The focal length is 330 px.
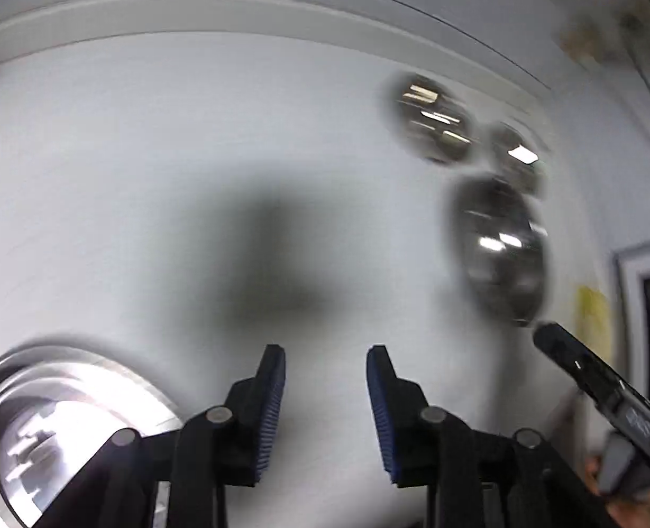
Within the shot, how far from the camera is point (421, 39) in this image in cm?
32.4

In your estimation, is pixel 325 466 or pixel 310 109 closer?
pixel 325 466

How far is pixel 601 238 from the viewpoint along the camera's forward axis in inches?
18.16

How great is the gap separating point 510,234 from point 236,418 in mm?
358

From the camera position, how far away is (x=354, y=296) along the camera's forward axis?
0.25 metres

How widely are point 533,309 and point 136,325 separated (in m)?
0.39

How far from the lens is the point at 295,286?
0.23 metres

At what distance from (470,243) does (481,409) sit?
0.18m

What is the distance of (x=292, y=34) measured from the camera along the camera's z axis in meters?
0.27

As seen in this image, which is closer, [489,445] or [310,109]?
[489,445]

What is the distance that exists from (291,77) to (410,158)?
0.471ft

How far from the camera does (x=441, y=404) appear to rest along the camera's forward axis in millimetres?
268

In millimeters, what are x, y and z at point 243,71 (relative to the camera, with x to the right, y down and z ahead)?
(-72, -171, 245)

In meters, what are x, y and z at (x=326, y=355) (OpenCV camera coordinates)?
(0.001, 0.066, 0.227)

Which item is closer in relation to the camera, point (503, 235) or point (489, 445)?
point (489, 445)

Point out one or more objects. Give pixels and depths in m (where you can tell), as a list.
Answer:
- stacked steel plates (56, 420)
- white speckled counter (119, 176): 0.184 m

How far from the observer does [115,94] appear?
0.622 feet

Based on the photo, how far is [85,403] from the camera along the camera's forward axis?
14.7 cm
